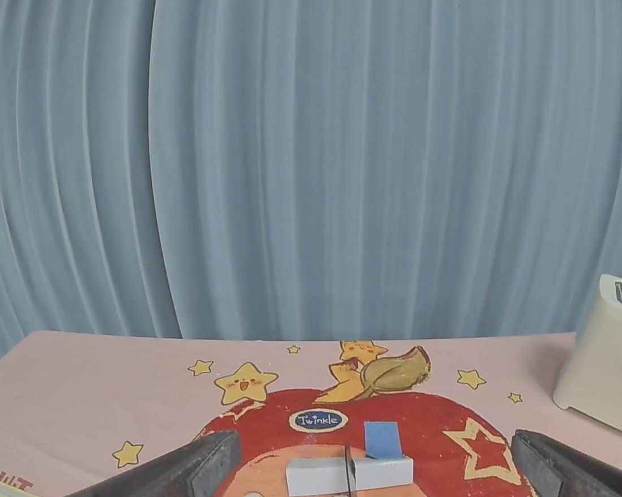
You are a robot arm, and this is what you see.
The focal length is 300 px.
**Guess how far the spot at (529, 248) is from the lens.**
about 86.7 cm

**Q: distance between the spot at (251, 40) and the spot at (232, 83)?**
about 14.6 cm

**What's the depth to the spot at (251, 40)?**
about 81.0 cm

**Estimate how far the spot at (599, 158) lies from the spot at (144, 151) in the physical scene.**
about 154.4 cm

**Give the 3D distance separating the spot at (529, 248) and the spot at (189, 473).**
about 113.1 cm

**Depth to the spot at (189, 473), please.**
about 6.7 cm

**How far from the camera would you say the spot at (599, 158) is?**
about 74.7 cm

